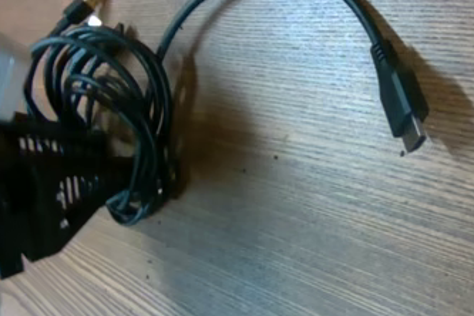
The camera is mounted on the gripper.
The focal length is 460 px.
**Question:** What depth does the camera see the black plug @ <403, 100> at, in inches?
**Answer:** ~7.4 in.

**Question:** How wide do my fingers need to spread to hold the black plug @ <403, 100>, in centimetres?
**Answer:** ~1.7 cm.

